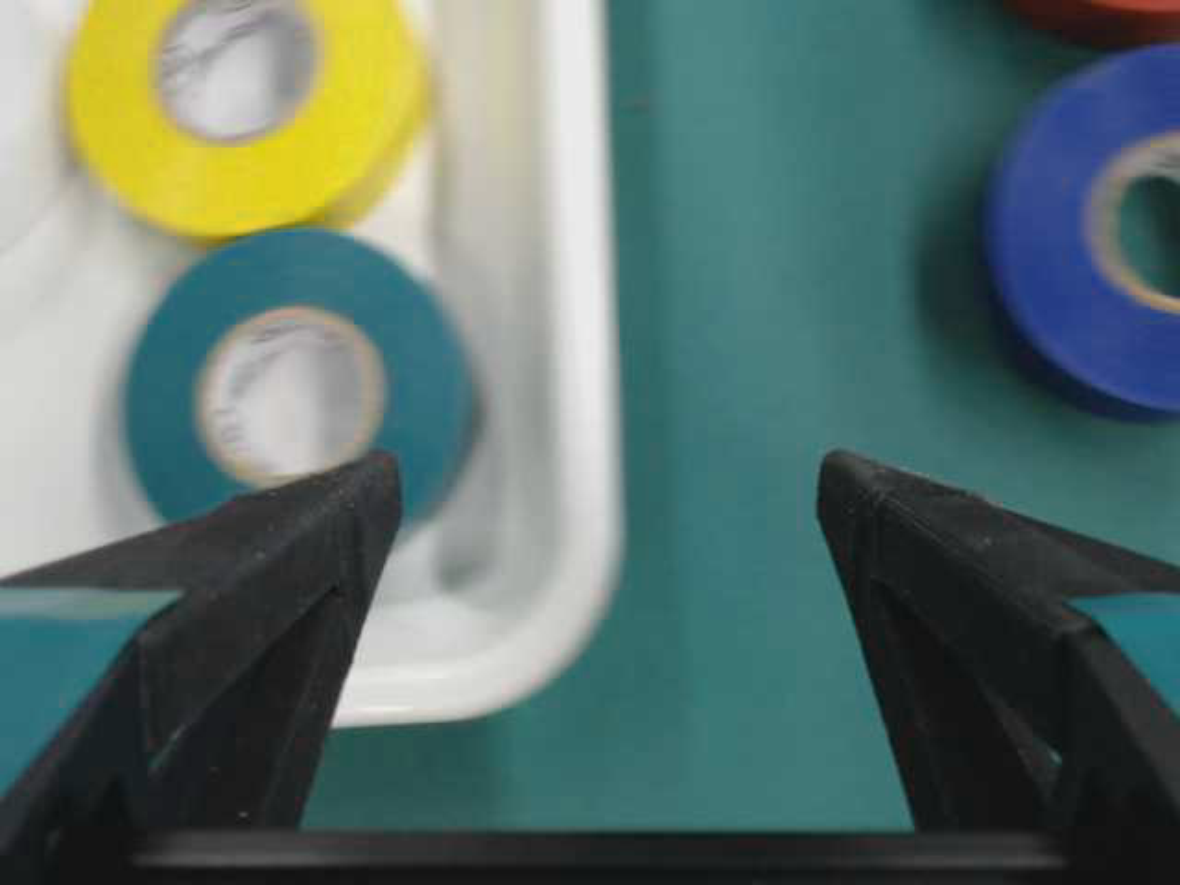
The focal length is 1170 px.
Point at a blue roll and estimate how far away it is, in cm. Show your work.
Location: (308, 305)
Opposite edges: (129, 375), (469, 375)
Apparent size = 469 - 129 = 340 px
True size ~ 7.0 cm
Distance = focal length * true size / apparent size = 1170 * 7.0 / 340 = 24.1 cm
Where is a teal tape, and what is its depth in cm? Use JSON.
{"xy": [305, 268], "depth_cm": 23.9}
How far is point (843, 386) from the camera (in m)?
0.246
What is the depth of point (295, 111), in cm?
24.4
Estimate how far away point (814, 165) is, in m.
0.253
